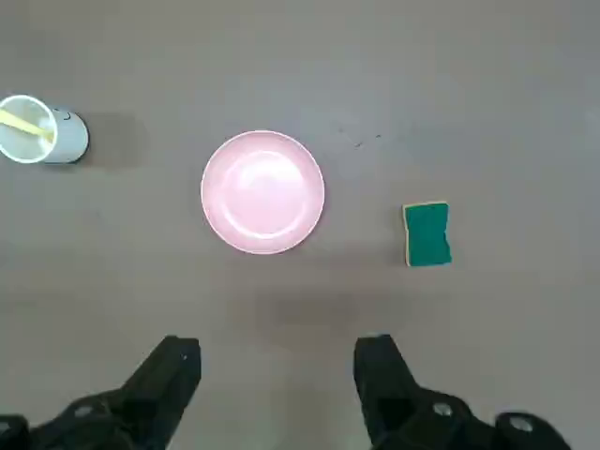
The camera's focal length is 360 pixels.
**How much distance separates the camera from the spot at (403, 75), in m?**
Looks like 0.575 meters.

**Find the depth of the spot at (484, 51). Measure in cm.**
The camera is 56.8 centimeters from the spot at (484, 51).

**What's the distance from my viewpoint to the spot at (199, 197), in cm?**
Estimated at 60.7 centimeters.

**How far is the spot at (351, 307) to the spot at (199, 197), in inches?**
Roughly 12.6 inches.

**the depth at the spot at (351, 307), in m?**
0.625 meters or so.

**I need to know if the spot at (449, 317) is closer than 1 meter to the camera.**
yes

